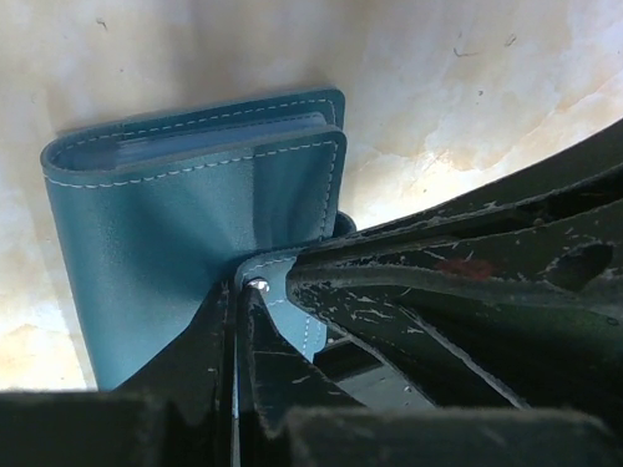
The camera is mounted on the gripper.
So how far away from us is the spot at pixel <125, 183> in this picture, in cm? 11.7 cm
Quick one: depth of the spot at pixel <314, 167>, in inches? 5.4 in
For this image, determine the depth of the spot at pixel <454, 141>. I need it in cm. 17.7 cm
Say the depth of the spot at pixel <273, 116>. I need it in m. 0.140 m
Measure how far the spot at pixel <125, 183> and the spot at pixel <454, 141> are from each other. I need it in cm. 10.7 cm
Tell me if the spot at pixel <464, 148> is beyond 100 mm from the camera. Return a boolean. true
